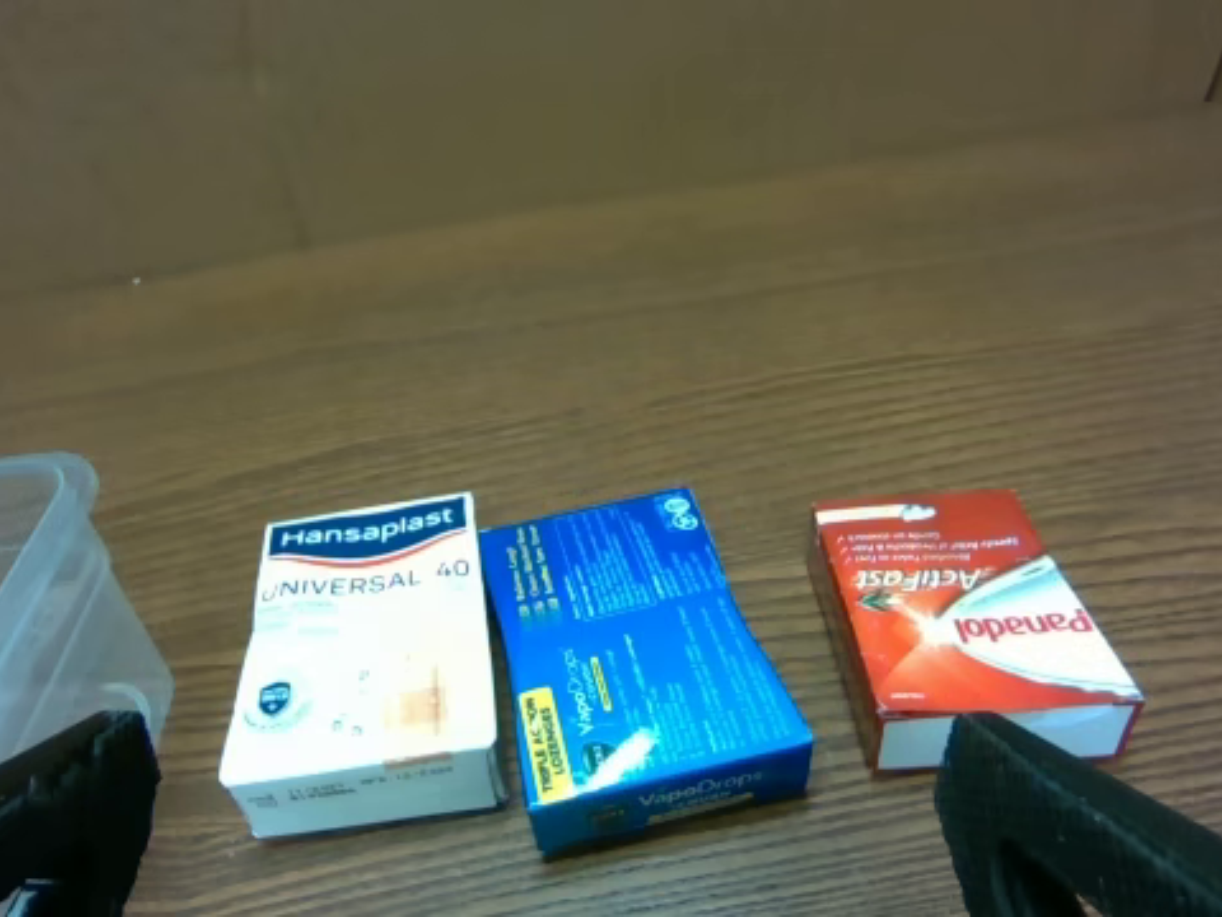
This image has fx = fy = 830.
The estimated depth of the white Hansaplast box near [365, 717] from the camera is 24.5 cm.
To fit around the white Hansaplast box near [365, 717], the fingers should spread 7.7 cm.
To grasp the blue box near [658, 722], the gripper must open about 7.3 cm.
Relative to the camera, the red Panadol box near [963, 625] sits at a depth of 24.8 cm.
